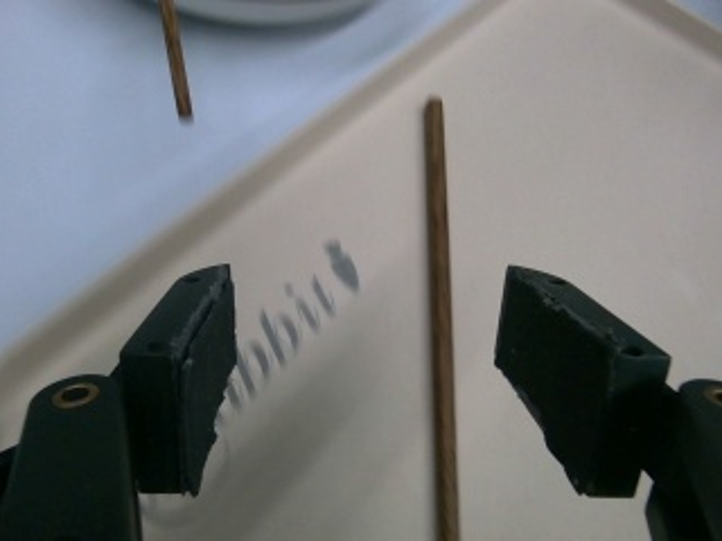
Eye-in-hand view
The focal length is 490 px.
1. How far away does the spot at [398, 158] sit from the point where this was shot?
20.7 centimeters
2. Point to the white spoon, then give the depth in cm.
This image doesn't seem to have a white spoon in it.
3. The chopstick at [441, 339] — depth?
17.2 centimeters
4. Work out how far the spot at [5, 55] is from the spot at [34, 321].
12.3 centimeters
